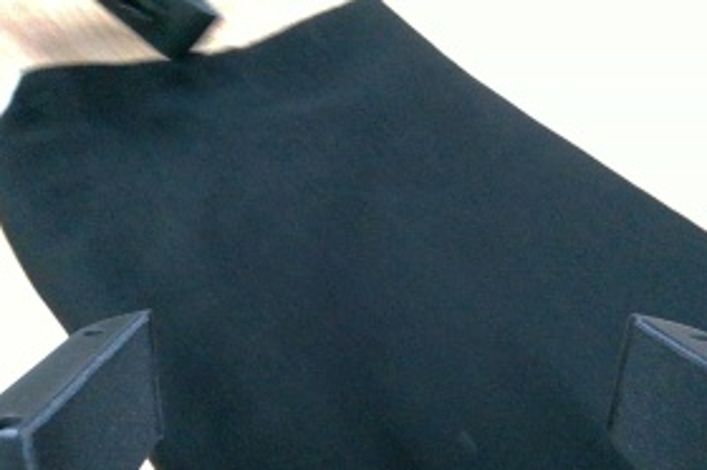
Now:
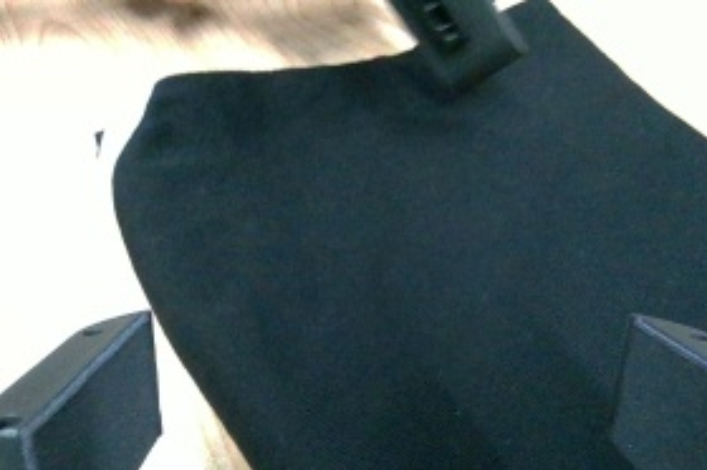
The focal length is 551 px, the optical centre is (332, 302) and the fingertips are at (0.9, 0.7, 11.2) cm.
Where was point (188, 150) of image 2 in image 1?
[54, 132]
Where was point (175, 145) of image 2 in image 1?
[42, 128]
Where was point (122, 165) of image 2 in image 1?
out of view
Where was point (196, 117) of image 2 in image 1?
[61, 104]
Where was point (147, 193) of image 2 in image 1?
[18, 178]
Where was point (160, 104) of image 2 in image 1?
[26, 93]
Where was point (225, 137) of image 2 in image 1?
[90, 122]
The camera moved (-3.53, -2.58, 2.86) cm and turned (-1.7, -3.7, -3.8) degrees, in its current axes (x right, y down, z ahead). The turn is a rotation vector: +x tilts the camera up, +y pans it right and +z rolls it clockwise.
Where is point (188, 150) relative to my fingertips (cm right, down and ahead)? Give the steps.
Same point in image 1: (54, 132)
Lens distortion: small
Without the rotation = (54, 132) rotated by (1.7, 3.7, 3.8) degrees = (107, 103)
Parallax in x = 107 - 188 = -81 px
Pixels from centre = 107 - 332 = -225 px
Depth = (focal length * move right - pixels from centre * move ahead) / parallax = (551 * (-3.53) - (-225) * 2.86) / (-81) = (-1945.03 - (-643.5)) / (-81) = -1301.53 / (-81) = 16.1 cm
Right of the camera = (x - centre x) * depth / focal length = (188 - 332) * 16.1 / 551 = -4.2 cm
Down from the camera = (y - centre y) * depth / focal length = (150 - 302) * 16.1 / 551 = -4.4 cm
From the fingertips = (right, down, depth) - fingertips = (-4.2, -4.4, 16.1) - (0.9, 0.7, 11.2) = (-5.1, -5.1, 4.9) cm
Between the fingers? no
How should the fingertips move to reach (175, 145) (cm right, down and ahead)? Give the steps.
Same point in image 1: (42, 128)
Lens distortion: small
Without the rotation = (42, 128) rotated by (1.7, 3.7, 3.8) degrees = (96, 98)
Parallax in x = 96 - 175 = -79 px
Pixels from centre = 96 - 332 = -236 px
Depth = (focal length * move right - pixels from centre * move ahead) / parallax = (551 * (-3.53) - (-236) * 2.86) / (-79) = (-1945.03 - (-674.96)) / (-79) = -1270.07 / (-79) = 16.1 cm
Right of the camera = (x - centre x) * depth / focal length = (175 - 332) * 16.1 / 551 = -4.6 cm
Down from the camera = (y - centre y) * depth / focal length = (145 - 302) * 16.1 / 551 = -4.6 cm
From the fingertips = (right, down, depth) - fingertips = (-4.6, -4.6, 16.1) - (0.9, 0.7, 11.2) = (-5.5, -5.3, 4.9) cm
Between the fingers? no
